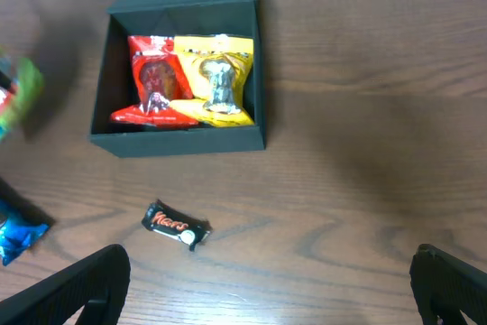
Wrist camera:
left or right the Oreo packet at [11, 234] - Left
measured depth of the Oreo packet at [11, 234] - 346 millimeters
